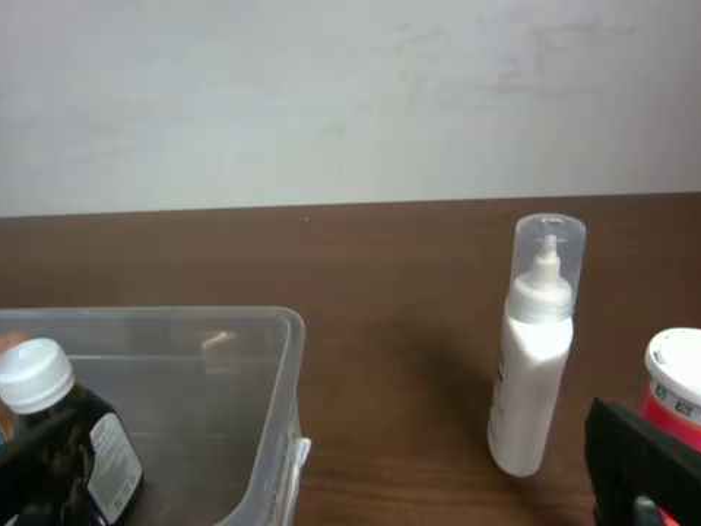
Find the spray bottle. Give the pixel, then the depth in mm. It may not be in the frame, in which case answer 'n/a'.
(530, 364), 229 mm

